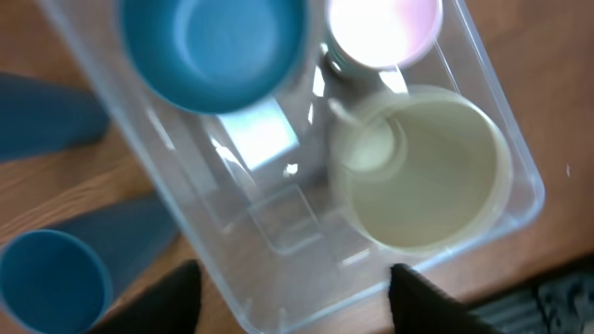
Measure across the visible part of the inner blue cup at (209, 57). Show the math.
Actual size ≈ 15.5 cm
Edges: (129, 57), (303, 57)
Size in the image = 303 − 129 = 174 px
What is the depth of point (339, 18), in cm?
20.6
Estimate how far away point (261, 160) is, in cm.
37.1
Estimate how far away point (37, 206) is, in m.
0.397
